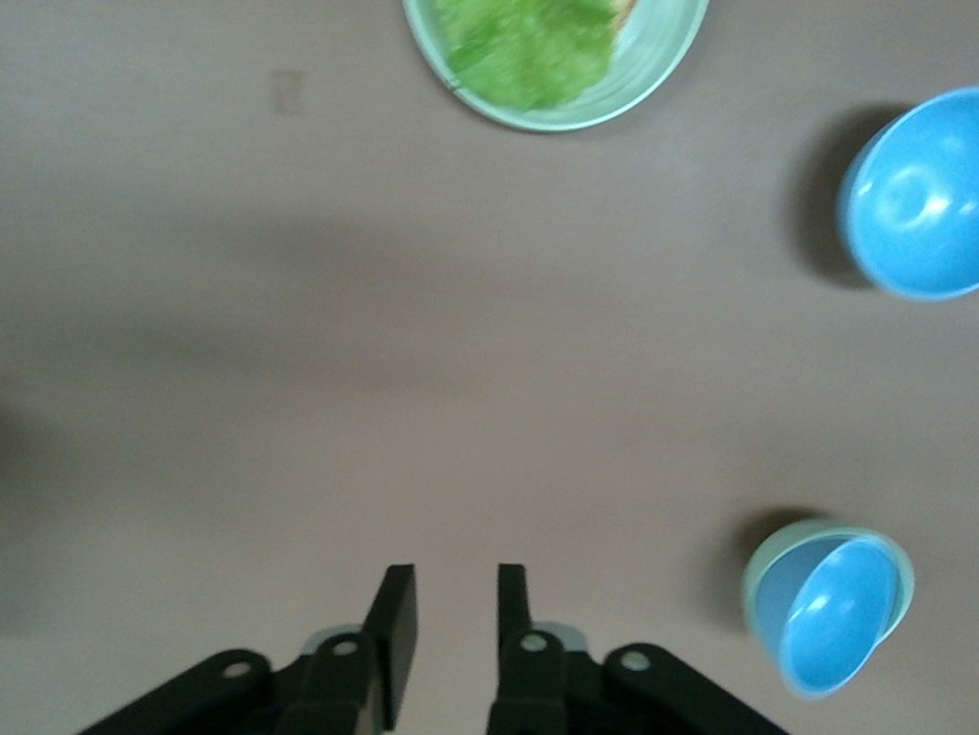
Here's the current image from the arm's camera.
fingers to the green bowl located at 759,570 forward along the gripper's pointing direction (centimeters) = 31
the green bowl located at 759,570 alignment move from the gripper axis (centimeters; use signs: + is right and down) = 23, 13
